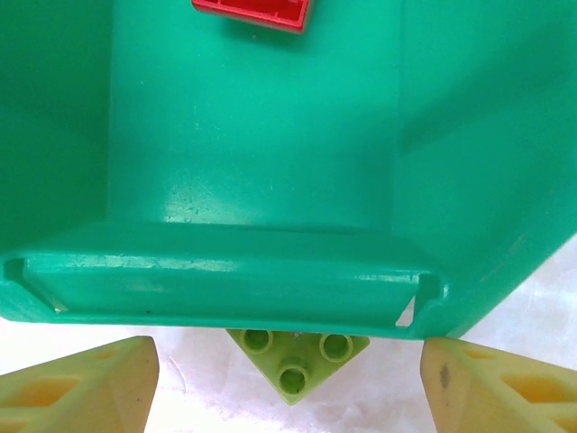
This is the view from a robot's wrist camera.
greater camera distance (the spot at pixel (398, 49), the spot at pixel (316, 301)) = spot at pixel (398, 49)
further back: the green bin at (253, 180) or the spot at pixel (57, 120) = green bin at (253, 180)
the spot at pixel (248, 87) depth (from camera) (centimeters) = 11.9
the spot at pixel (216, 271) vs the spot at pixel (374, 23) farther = spot at pixel (374, 23)
